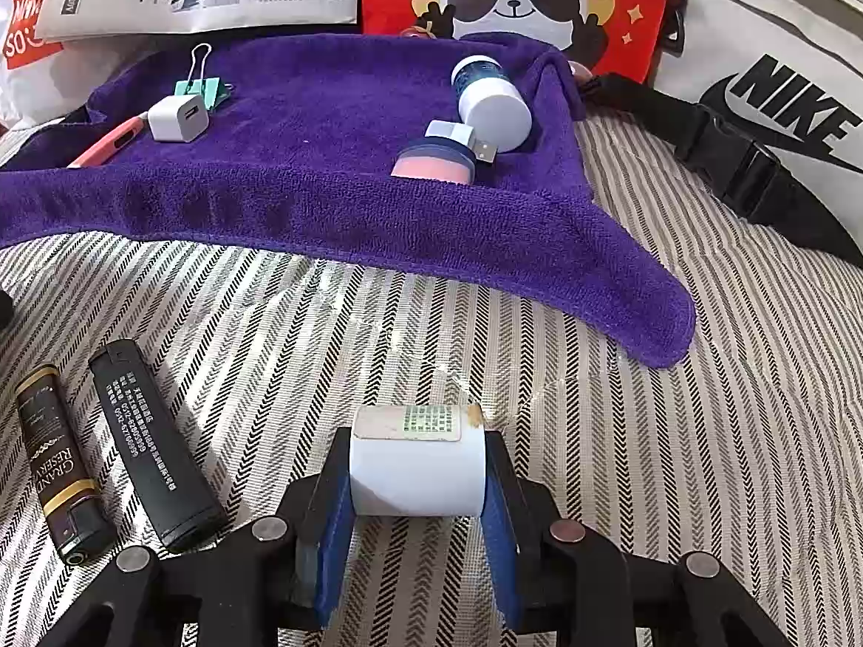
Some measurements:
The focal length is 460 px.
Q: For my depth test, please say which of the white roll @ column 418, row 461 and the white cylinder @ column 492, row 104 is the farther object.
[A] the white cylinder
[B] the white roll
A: [A] the white cylinder
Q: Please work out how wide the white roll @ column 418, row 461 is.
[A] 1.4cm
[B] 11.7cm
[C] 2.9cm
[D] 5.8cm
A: [C] 2.9cm
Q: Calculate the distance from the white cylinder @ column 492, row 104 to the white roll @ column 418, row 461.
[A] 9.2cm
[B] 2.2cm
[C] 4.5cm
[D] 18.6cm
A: [D] 18.6cm
